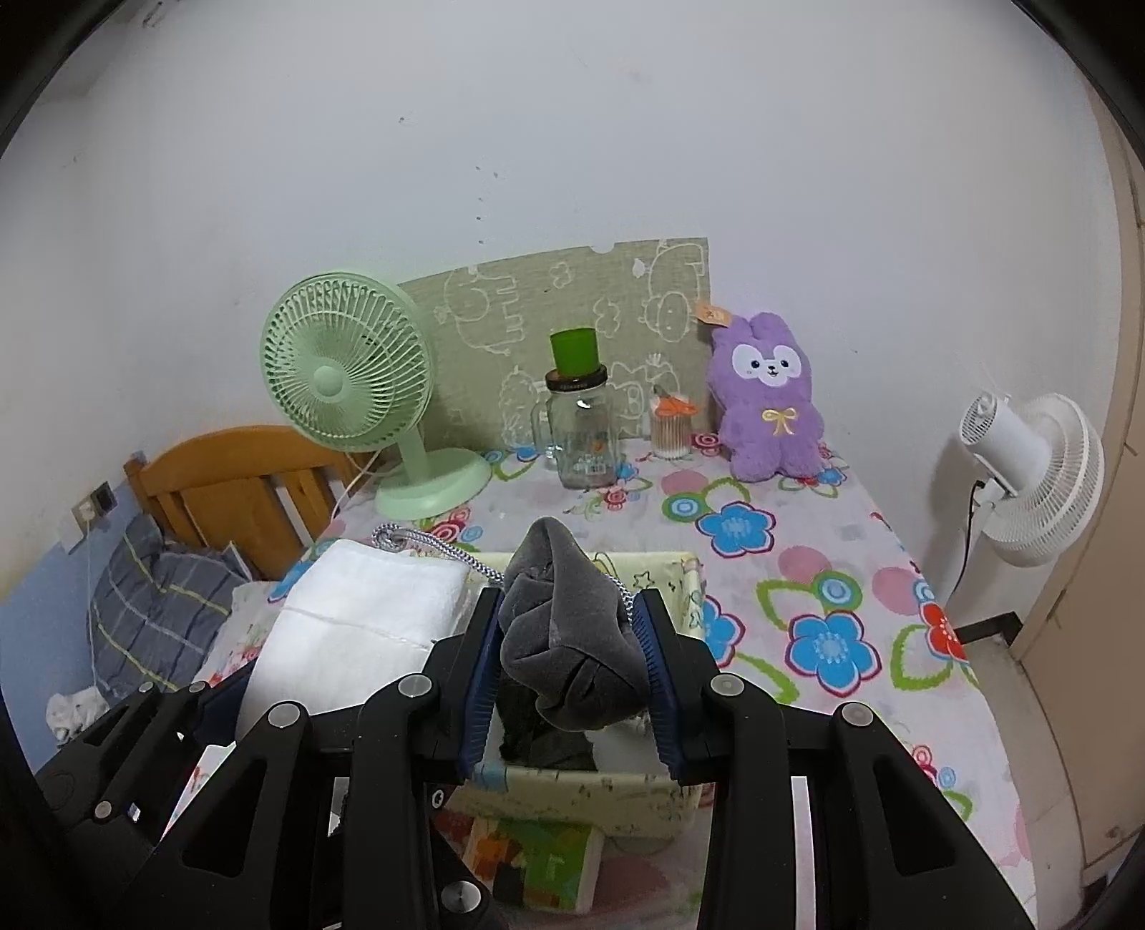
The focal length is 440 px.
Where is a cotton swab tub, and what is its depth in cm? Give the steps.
Pixel: (671, 430)
Edge pixels: (650, 420), (693, 428)
Size in pixels = √((693 - 650)² + (428 - 420)²) = 44 px
Physical size ≈ 5.6 cm
Depth = focal length × physical size / size in pixels = 440 × 5.6 / 44 = 56.0 cm
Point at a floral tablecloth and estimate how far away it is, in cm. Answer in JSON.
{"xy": [824, 573], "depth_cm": 35.1}
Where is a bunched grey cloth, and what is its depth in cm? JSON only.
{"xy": [559, 573], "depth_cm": 10.4}
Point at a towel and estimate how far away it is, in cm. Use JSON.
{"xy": [358, 623], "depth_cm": 11.5}
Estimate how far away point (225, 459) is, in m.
0.728
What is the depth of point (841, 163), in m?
0.392
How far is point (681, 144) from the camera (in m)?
0.426
